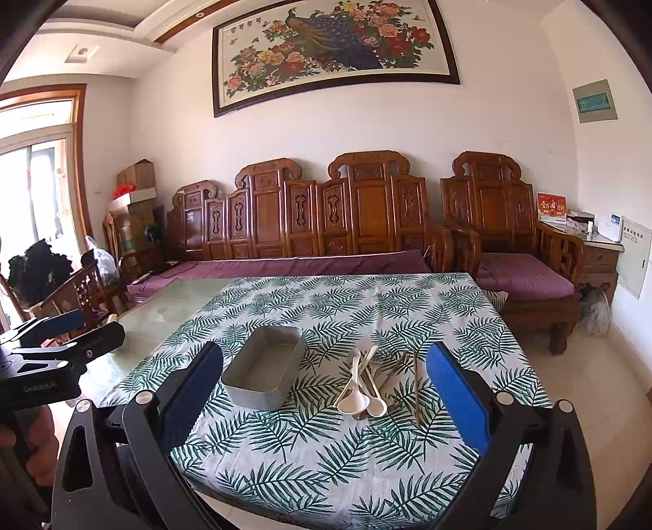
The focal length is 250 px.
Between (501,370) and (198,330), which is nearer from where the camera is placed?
(501,370)

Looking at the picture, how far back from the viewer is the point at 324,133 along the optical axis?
148.8 cm

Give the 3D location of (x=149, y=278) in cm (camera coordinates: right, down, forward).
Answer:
(-130.3, 2.4, 154.4)

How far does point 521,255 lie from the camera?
3.976ft

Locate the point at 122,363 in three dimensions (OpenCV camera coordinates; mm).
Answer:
(-588, 257, 519)

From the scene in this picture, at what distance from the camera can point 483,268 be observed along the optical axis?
3.514 feet

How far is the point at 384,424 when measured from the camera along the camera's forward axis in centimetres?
35.6

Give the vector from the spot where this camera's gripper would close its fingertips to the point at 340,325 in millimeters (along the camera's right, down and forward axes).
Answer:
(41, 95, 526)

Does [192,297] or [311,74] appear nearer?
[192,297]

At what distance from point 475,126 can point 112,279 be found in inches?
113.79

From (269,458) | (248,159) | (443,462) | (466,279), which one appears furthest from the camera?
(248,159)

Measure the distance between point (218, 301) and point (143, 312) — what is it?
35.7cm

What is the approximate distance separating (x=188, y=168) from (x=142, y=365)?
6.041ft

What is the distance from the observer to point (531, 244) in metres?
1.241

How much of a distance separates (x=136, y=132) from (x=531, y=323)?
11.571 ft

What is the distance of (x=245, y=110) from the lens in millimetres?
1522

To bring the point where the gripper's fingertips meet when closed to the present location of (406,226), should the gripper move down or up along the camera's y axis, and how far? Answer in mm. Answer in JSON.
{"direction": "up", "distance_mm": 341}

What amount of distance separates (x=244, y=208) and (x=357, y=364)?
1.562m

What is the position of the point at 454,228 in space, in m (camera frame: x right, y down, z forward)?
(0.631, -0.228, 1.091)

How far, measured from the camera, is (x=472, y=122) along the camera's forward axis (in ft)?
3.983

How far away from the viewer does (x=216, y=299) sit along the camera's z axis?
0.882 metres

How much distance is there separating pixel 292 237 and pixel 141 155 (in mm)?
1924

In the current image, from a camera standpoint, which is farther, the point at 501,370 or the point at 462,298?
the point at 462,298

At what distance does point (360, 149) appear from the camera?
1.479 metres

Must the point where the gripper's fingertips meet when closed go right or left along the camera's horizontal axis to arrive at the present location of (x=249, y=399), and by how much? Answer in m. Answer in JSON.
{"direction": "left", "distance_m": 0.136}

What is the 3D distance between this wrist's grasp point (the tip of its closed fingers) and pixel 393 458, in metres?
0.302

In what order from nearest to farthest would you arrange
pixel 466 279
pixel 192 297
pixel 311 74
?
pixel 466 279
pixel 192 297
pixel 311 74
